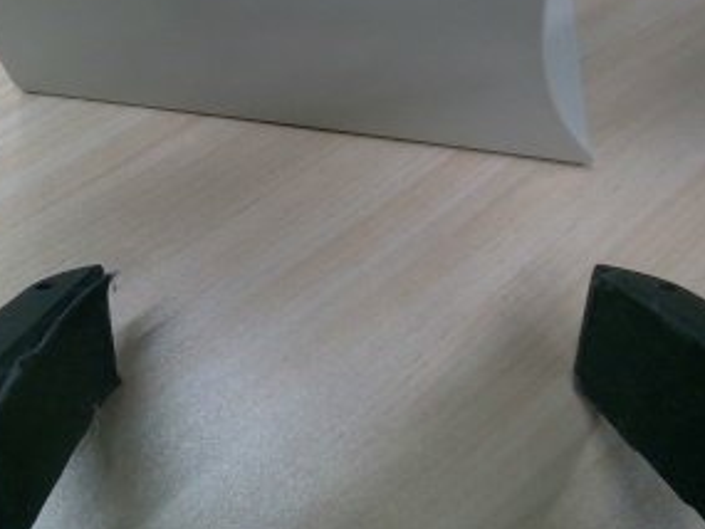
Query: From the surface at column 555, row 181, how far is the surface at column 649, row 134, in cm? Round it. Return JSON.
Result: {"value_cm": 3}
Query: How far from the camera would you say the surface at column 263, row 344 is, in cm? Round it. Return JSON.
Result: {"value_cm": 10}
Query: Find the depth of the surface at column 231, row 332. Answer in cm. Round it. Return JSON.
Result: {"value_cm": 10}
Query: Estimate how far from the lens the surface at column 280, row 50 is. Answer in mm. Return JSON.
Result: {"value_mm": 112}
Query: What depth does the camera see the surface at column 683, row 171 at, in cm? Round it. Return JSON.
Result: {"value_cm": 14}
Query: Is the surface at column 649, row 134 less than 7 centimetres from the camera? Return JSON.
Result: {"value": false}
